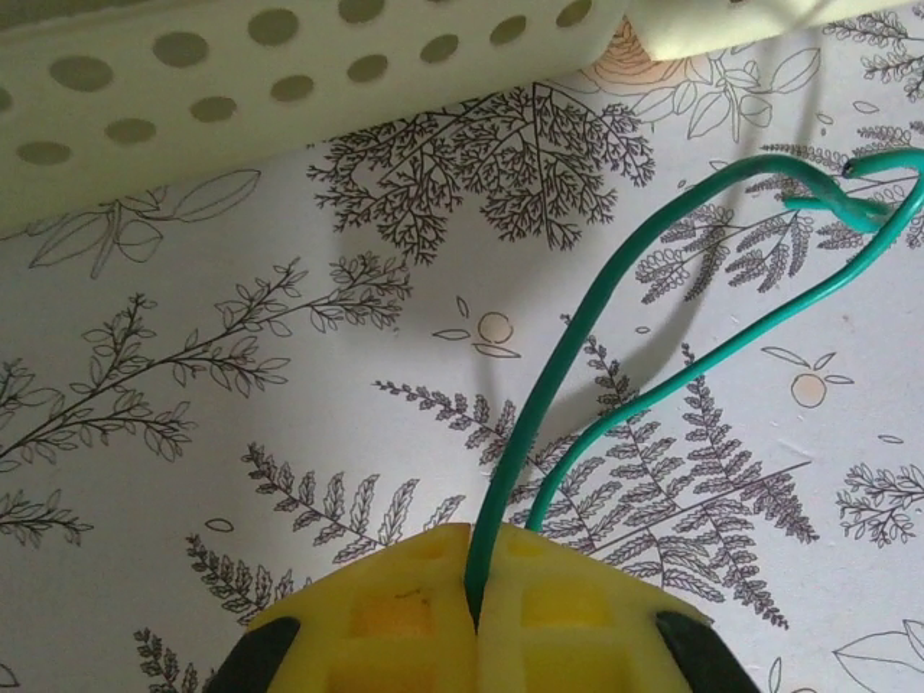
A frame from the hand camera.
Question: What two moves in the plane normal to the approach direction would put the TCP in line with the yellow basket at (130, 97)?
A) 57 millimetres left and 69 millimetres up
B) 57 millimetres right and 69 millimetres up
C) 57 millimetres right and 69 millimetres down
D) 57 millimetres left and 69 millimetres down
Answer: A)

Question: How far back from the lens is the yellow basket at (130, 97)?
A) 20 millimetres
B) 91 millimetres
C) 192 millimetres
D) 43 millimetres
Answer: B)

